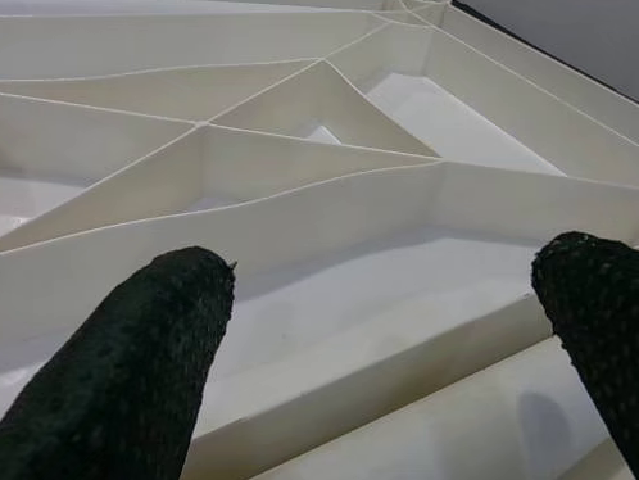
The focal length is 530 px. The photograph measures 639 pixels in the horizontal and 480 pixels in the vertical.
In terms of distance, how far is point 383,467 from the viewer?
0.110m

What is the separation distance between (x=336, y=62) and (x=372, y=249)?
11.7 cm

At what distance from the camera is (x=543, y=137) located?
290mm

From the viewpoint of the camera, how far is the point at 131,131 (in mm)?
200

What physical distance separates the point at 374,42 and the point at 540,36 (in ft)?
0.825

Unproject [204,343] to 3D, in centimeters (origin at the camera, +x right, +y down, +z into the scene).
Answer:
(-1.8, 1.7, 8.8)

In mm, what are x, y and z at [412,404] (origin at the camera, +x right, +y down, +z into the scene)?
(22, 39, 126)

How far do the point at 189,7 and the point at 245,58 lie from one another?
3.8 cm

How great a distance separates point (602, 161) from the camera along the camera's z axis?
0.266 metres

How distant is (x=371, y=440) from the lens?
0.115 m

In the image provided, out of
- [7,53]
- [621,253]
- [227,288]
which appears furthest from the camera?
[7,53]

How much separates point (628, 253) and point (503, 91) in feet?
0.850

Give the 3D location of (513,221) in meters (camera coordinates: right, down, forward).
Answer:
(0.083, -0.008, 0.220)

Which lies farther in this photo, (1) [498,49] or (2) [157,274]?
(1) [498,49]

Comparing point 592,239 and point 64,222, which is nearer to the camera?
point 592,239

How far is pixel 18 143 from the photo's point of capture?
0.201m

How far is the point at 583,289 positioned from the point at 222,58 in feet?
0.799

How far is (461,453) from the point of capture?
0.114 metres

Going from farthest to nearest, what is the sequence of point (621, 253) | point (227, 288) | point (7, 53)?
1. point (7, 53)
2. point (227, 288)
3. point (621, 253)

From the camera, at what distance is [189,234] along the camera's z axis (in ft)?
0.508

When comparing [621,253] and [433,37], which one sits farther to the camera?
[433,37]

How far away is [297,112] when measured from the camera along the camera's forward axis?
0.251m
